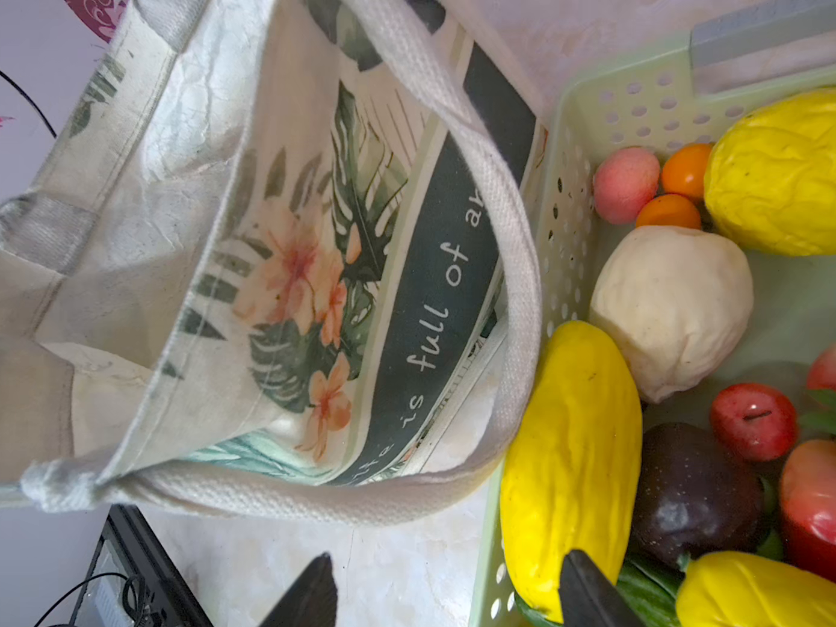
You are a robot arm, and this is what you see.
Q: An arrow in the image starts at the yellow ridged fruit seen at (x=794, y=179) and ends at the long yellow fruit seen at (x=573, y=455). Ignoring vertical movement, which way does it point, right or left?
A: Left
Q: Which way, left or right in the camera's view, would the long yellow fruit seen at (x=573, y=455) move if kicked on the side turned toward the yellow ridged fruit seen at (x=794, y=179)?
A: Left
